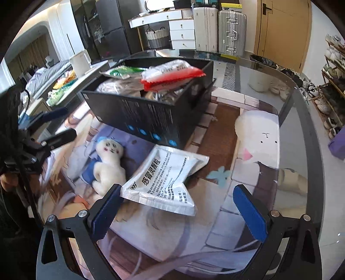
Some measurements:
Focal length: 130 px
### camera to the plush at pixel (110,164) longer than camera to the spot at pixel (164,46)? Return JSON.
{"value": false}

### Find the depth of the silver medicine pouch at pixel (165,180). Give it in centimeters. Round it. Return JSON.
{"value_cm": 13}

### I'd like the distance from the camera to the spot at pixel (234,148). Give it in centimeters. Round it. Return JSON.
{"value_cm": 16}

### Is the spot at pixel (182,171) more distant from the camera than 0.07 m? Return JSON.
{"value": true}

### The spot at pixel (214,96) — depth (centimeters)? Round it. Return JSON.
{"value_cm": 22}

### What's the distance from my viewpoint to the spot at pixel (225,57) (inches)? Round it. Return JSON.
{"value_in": 15}

